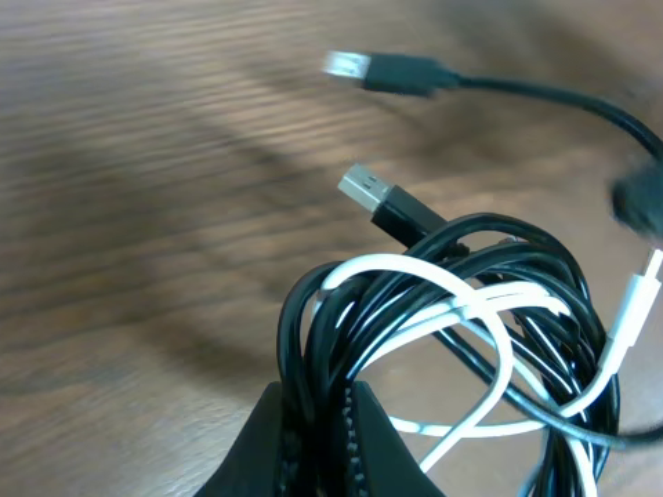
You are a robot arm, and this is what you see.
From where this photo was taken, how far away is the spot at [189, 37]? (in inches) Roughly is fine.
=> Approximately 10 in.
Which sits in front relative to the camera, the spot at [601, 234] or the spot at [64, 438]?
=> Going with the spot at [64, 438].
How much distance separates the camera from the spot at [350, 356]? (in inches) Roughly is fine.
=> 4 in or so.
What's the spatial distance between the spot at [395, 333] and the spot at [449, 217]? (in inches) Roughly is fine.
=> Looks like 7 in.
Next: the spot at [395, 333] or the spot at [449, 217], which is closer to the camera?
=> The spot at [395, 333].
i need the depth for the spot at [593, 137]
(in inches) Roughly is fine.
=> Roughly 14 in.
